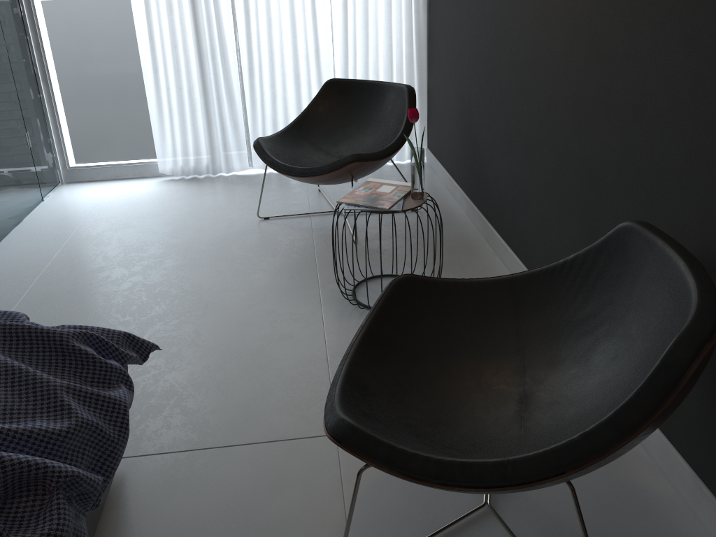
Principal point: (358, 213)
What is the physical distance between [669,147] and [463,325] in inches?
27.4

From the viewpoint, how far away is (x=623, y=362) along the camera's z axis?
4.51ft

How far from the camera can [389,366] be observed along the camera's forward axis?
5.23ft

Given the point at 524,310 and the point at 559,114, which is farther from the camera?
the point at 559,114

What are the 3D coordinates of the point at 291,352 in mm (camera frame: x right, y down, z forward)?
(-242, 505, 2238)

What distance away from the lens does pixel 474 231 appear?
10.5ft

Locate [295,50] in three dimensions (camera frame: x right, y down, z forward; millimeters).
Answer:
(-401, -1042, 3955)

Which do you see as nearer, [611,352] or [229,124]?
[611,352]

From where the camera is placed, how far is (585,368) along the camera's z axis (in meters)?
1.47

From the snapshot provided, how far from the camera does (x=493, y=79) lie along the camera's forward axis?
2.80 meters

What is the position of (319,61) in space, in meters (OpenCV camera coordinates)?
(-0.25, -0.99, 4.01)

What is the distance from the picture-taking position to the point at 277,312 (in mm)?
2508

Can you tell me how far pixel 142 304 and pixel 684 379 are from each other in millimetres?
2155

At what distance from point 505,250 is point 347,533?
1.71 m

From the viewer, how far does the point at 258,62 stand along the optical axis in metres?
4.00

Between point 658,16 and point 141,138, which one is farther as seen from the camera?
point 141,138

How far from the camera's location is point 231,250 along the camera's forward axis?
10.1 ft

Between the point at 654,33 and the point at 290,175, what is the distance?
1894 millimetres

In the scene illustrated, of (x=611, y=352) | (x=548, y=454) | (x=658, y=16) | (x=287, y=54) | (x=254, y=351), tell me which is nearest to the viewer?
(x=548, y=454)

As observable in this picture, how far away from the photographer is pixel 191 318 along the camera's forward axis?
249 centimetres

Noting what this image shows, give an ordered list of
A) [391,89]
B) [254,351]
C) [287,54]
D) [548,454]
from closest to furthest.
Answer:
[548,454]
[254,351]
[391,89]
[287,54]

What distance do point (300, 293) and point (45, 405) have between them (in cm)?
153

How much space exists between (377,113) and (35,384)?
2.61m
